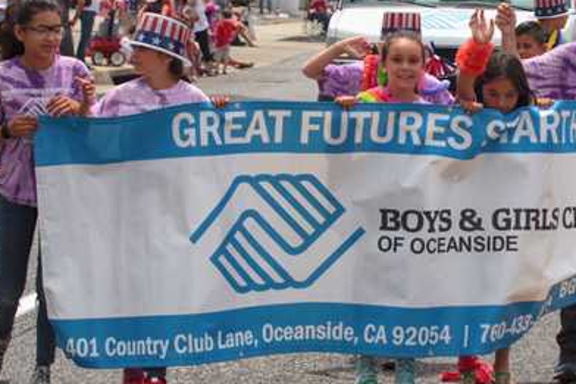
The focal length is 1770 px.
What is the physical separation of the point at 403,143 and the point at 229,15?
103 feet

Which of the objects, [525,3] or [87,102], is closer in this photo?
[87,102]

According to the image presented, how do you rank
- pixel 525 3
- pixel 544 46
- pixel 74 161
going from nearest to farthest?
1. pixel 74 161
2. pixel 544 46
3. pixel 525 3

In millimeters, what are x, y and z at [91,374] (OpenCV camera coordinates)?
(-881, 820, 8060)

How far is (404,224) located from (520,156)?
0.60 metres

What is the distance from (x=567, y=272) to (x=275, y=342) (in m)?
1.34

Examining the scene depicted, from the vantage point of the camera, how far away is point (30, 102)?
7540 millimetres

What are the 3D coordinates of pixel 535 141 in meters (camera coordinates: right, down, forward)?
(1.08, -0.22, 7.72)

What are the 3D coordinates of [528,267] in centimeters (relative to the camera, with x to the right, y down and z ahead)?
(104, 33, 767)

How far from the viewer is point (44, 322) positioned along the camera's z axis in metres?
7.51

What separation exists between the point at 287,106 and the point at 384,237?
0.70 metres

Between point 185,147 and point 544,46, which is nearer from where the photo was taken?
point 185,147

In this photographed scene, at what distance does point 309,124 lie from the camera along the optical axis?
754cm

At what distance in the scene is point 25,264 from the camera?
7784 millimetres

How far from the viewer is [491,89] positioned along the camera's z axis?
7.69m

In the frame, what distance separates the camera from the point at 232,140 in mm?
7469

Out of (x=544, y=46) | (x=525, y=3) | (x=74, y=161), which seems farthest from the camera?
(x=525, y=3)

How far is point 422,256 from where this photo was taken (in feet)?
24.8

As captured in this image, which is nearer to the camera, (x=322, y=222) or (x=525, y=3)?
(x=322, y=222)

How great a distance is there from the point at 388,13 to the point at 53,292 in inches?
79.2

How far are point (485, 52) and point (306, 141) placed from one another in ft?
2.92

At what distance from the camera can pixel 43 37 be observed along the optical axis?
7491 mm

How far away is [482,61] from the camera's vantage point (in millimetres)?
7733
